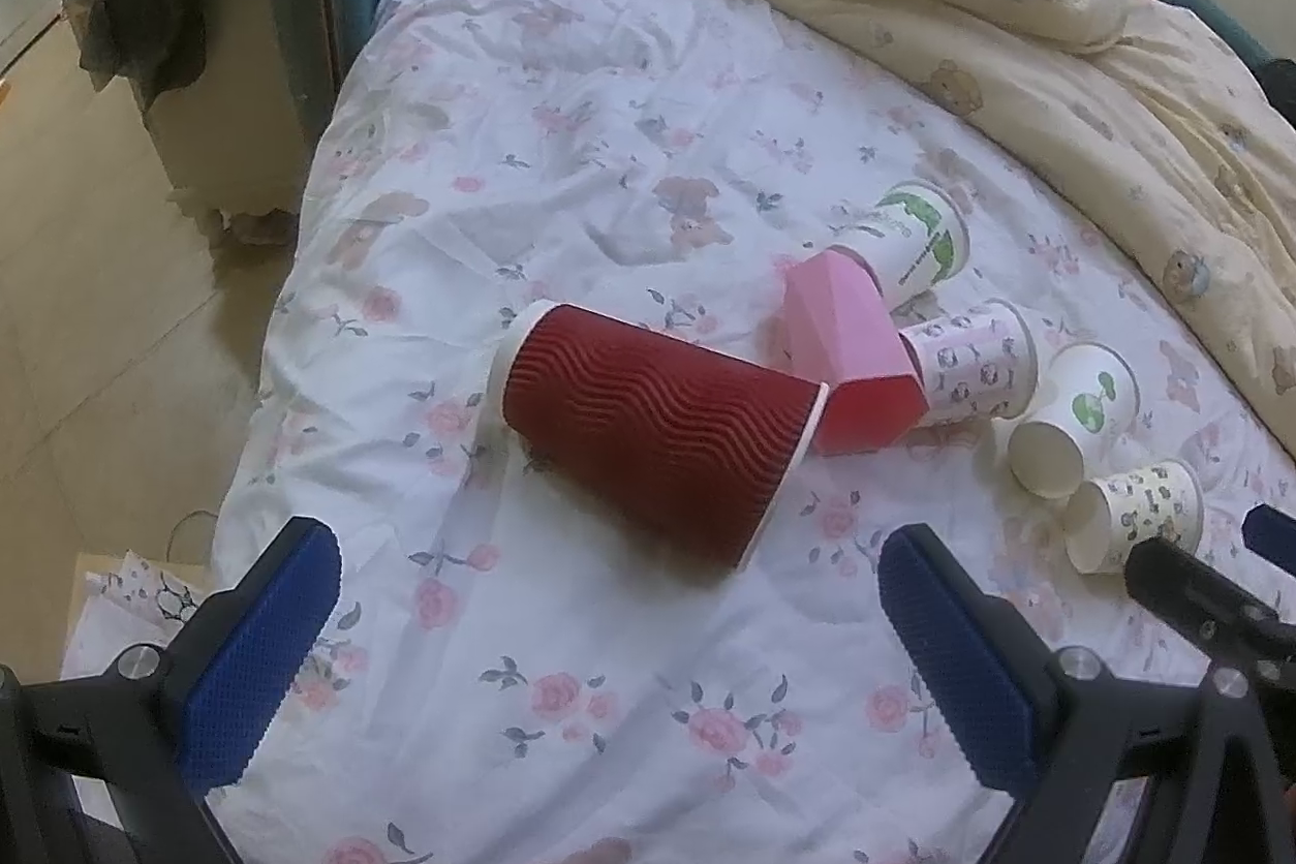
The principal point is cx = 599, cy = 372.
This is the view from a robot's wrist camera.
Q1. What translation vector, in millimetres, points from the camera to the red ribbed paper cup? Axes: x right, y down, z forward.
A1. [27, 33, 231]

